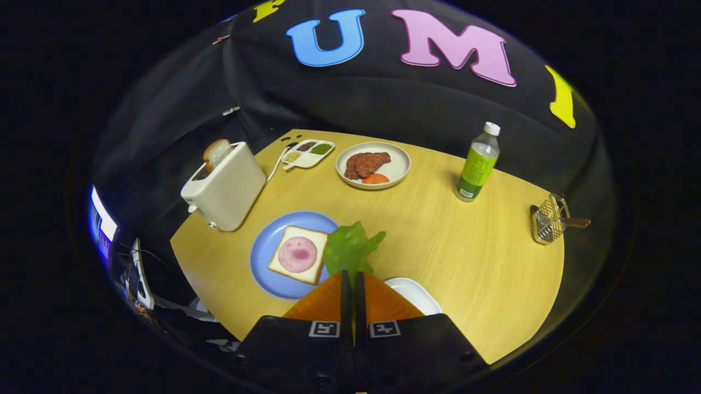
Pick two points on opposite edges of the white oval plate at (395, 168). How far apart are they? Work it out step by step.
True size ≈ 20.4 cm
Edges: (336, 165), (410, 165)
Apparent size = 410 - 336 = 74 px
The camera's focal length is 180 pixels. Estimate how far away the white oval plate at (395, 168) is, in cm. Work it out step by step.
Depth = focal length * true size / apparent size = 180 * 20.4 / 74 = 49.6 cm
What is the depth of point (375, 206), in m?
0.40
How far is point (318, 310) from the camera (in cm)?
8.4
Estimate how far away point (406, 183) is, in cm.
44.1
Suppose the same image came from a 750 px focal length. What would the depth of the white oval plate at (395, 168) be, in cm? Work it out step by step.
Depth = focal length * true size / apparent size = 750 * 20.4 / 74 = 206.8 cm
